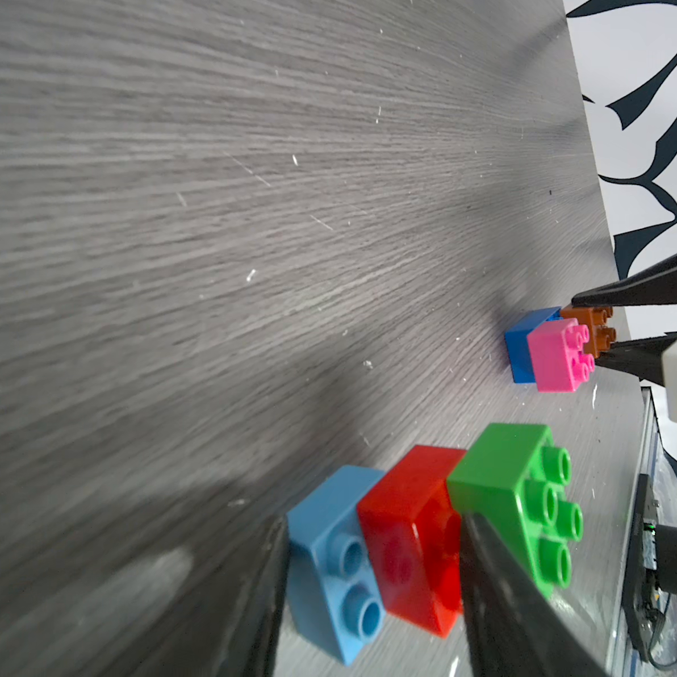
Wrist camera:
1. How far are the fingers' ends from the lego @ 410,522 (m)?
0.019 m
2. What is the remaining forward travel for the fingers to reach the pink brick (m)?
0.106 m
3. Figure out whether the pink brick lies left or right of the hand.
Right
